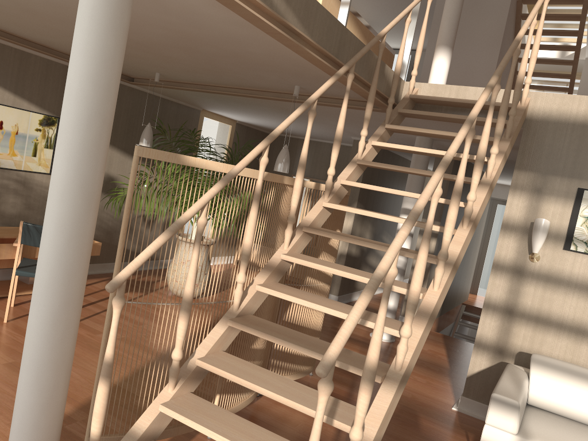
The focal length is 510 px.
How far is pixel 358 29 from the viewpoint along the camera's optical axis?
587 cm

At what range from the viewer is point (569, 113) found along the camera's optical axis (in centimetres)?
397

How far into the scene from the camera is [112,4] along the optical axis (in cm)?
200

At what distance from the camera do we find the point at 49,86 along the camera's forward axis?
539cm

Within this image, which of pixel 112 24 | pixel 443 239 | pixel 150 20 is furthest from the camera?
pixel 150 20

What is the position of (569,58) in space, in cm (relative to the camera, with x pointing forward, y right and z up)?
(1024, 554, 325)

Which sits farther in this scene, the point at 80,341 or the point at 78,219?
the point at 80,341

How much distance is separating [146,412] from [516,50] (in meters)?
3.03

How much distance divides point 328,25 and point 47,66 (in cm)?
352

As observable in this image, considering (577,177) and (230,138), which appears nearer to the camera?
(577,177)

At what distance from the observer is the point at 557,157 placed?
4.01 metres

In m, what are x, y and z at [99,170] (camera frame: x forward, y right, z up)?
(2.09, -0.80, 0.21)

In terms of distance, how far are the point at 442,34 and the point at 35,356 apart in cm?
527

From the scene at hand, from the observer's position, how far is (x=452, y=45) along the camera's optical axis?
18.8 feet

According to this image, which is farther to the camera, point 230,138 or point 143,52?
point 230,138

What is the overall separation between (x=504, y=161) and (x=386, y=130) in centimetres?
94

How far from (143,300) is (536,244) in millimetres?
3998

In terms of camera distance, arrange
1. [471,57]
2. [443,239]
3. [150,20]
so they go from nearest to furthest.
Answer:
[443,239] < [150,20] < [471,57]

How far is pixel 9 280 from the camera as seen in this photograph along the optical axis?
532 centimetres

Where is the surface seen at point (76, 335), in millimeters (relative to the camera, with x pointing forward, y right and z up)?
(2185, -935, -494)

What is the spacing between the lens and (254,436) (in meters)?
2.20

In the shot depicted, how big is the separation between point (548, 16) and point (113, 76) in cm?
801

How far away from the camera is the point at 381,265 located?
71.4 inches
